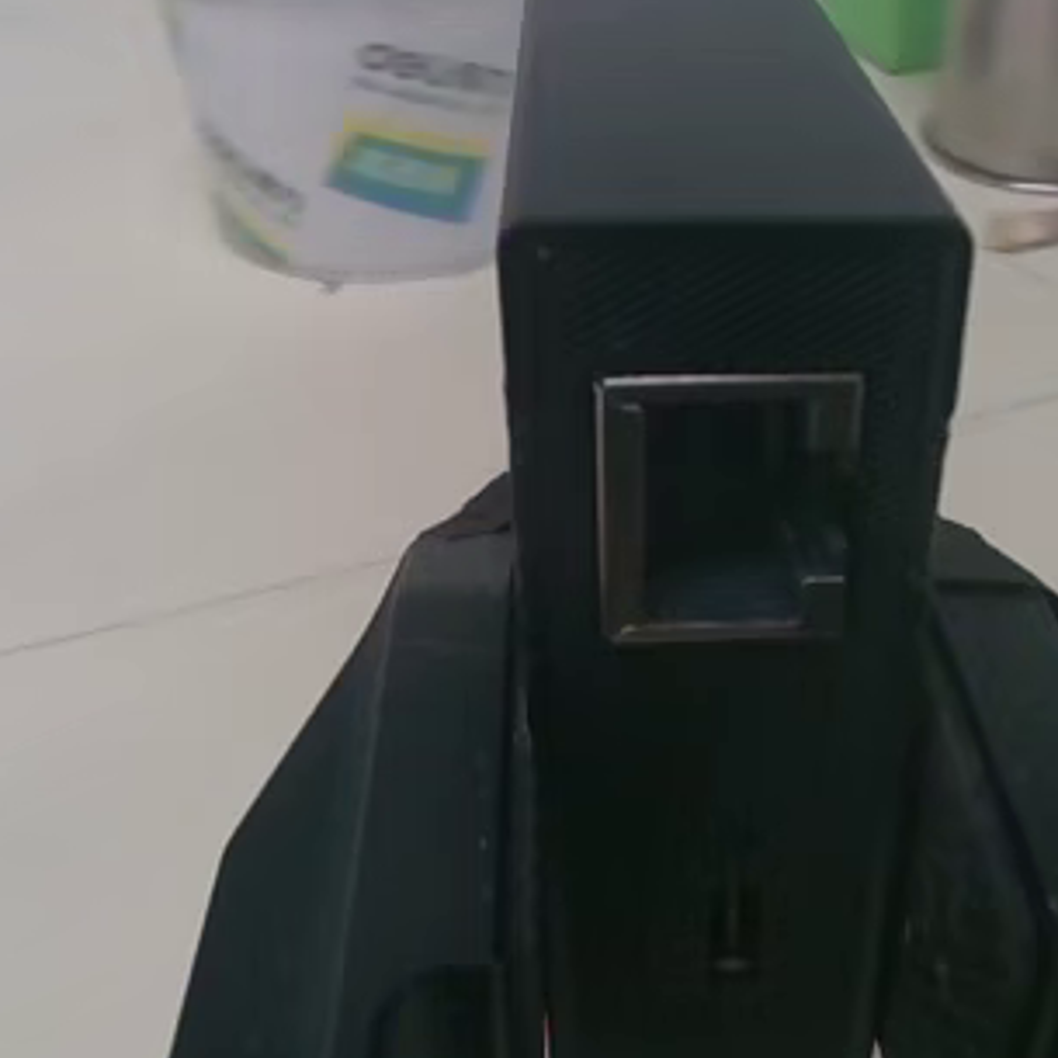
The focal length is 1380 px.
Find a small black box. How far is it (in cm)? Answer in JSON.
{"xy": [730, 251], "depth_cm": 6.2}
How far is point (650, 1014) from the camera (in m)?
0.08
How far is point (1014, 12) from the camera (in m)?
0.29
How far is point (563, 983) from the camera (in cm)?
7.9
